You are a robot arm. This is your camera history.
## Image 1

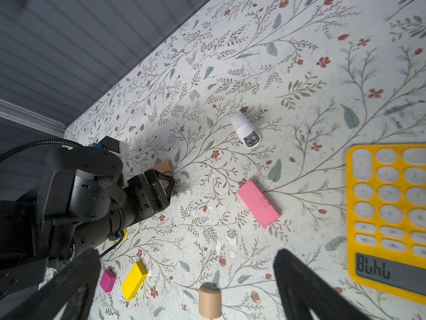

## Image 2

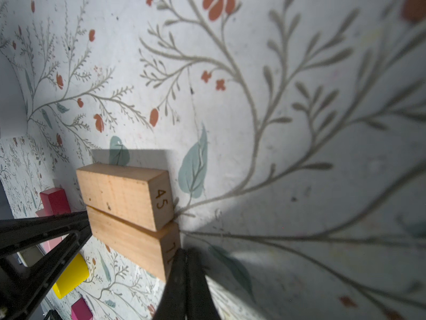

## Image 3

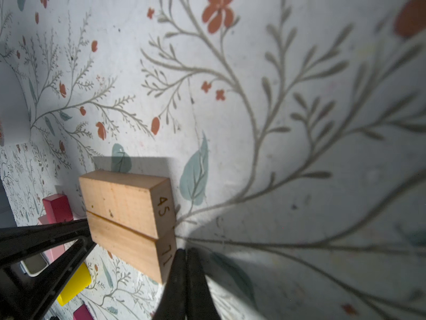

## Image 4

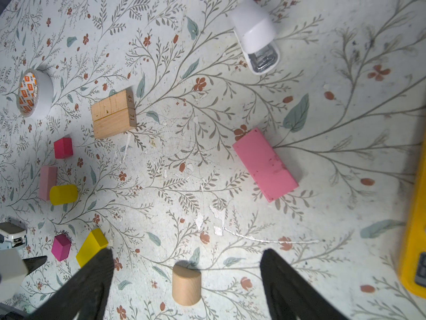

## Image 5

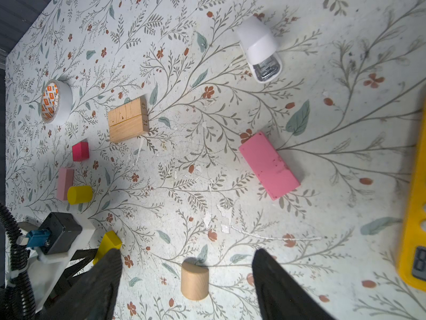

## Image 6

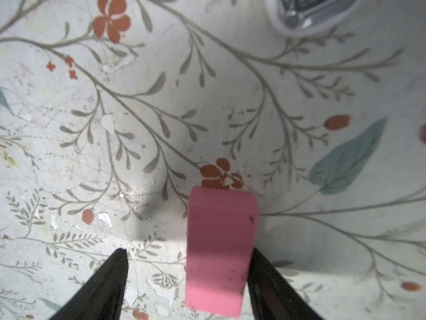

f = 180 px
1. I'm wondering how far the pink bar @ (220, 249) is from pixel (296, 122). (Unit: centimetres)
approx. 5.9cm
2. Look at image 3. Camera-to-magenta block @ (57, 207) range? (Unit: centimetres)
approx. 16.4cm
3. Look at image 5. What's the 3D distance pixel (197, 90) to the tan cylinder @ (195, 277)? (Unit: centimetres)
approx. 21.4cm
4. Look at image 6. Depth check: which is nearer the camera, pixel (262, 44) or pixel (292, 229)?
pixel (262, 44)
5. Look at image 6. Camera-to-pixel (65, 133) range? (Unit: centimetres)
approx. 7.9cm
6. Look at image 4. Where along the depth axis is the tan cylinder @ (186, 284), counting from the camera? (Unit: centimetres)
approx. 19.7cm
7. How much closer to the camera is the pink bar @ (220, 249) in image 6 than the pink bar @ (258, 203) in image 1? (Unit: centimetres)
18.8cm
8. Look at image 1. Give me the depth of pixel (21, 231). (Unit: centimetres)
approx. 15.2cm
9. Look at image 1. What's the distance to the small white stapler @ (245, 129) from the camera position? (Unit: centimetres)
approx. 27.2cm
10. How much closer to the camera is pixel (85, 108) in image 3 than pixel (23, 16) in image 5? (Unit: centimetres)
34.0cm
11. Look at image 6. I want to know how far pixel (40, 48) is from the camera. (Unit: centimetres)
approx. 6.6cm
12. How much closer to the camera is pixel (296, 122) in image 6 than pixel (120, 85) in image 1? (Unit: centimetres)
50.5cm
